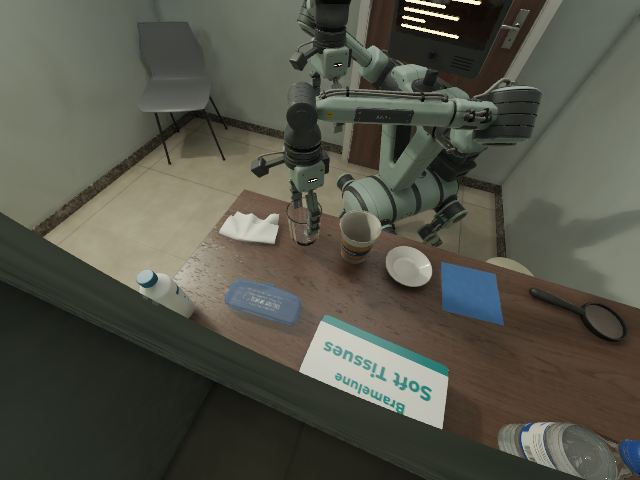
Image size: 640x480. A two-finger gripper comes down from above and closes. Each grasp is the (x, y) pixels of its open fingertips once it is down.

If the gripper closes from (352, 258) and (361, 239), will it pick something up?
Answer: Yes

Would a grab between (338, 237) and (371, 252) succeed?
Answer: No

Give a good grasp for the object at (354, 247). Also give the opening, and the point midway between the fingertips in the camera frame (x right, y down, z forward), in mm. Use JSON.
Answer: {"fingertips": [[336, 242], [375, 251]], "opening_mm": 86, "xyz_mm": [79, 15, 560]}

